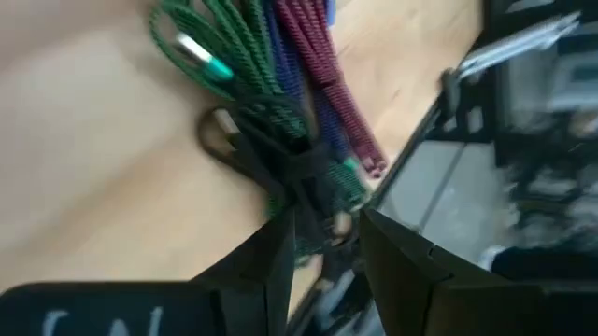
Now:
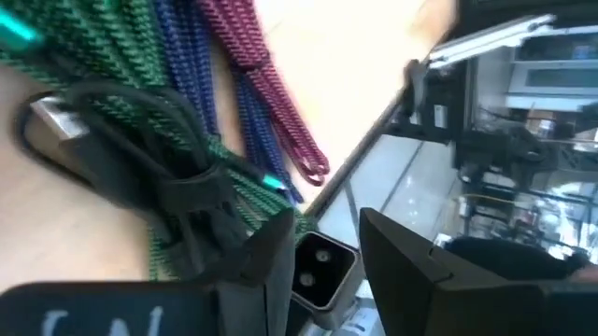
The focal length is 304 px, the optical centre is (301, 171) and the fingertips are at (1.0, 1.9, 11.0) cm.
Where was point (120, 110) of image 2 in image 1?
[257, 111]
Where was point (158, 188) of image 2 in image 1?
[279, 164]
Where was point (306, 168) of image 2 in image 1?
[365, 165]
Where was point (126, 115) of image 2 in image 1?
[259, 114]
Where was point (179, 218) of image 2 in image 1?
[294, 186]
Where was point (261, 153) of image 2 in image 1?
[334, 151]
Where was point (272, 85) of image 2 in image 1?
[342, 96]
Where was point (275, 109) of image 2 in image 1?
[343, 115]
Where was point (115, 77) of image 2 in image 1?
[259, 93]
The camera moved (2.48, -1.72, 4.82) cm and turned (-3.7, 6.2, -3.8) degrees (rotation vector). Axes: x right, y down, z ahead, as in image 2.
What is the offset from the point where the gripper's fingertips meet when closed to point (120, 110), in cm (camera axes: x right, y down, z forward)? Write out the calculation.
Match in image 1: (257, 111)
Lens distortion: small
With the camera's turn undone = (257, 111) rotated by (3.7, -6.2, 3.8) degrees = (227, 85)
Shift in x = 227 - 120 = 107 px
Pixels from centre = 227 - 301 = -74 px
Depth = (focal length * move right - pixels from centre * move ahead) / shift = (304 * 2.48 - (-74) * 4.82) / 107 = (753.92 - (-356.68)) / 107 = 1110.6 / 107 = 10.4 cm
Right of the camera = (x - centre x) * depth / focal length = (120 - 301) * 10.4 / 304 = -6.2 cm
Down from the camera = (y - centre y) * depth / focal length = (110 - 171) * 10.4 / 304 = -2.1 cm
From the fingertips = (right, down, depth) - fingertips = (-6.2, -2.1, 10.4) - (1.0, 1.9, 11.0) = (-7.2, -4.0, -0.6) cm
Between the fingers? no
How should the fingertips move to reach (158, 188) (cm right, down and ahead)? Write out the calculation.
Match in image 1: (279, 164)
Lens distortion: small
With the camera's turn undone = (279, 164) rotated by (3.7, -6.2, 3.8) degrees = (247, 141)
Shift in x = 247 - 158 = 89 px
Pixels from centre = 247 - 301 = -54 px
Depth = (focal length * move right - pixels from centre * move ahead) / shift = (304 * 2.48 - (-54) * 4.82) / 89 = (753.92 - (-260.28)) / 89 = 1014.2 / 89 = 11.4 cm
Right of the camera = (x - centre x) * depth / focal length = (158 - 301) * 11.4 / 304 = -5.4 cm
Down from the camera = (y - centre y) * depth / focal length = (188 - 171) * 11.4 / 304 = 0.6 cm
From the fingertips = (right, down, depth) - fingertips = (-5.4, 0.6, 11.4) - (1.0, 1.9, 11.0) = (-6.4, -1.3, 0.4) cm
Between the fingers? no
